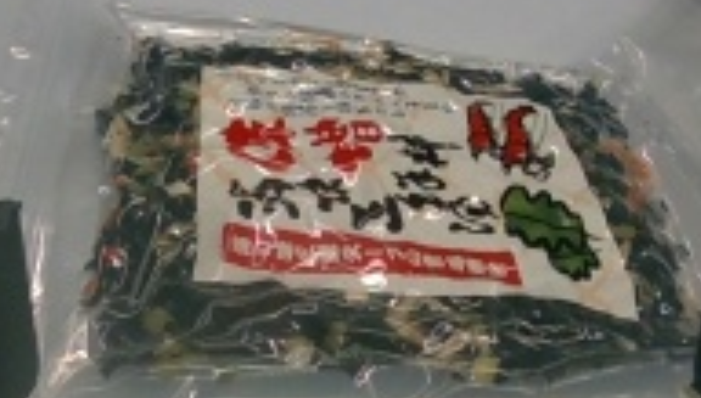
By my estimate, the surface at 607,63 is 13.6 inches from the camera.
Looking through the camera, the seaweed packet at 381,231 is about 8.3 inches away.
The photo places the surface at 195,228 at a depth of 7.8 inches.
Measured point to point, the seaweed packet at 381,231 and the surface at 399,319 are 1.1 inches apart.
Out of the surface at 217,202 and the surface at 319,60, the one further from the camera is the surface at 319,60.
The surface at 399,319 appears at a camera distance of 7.5 inches.
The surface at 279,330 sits 7.1 inches from the camera.
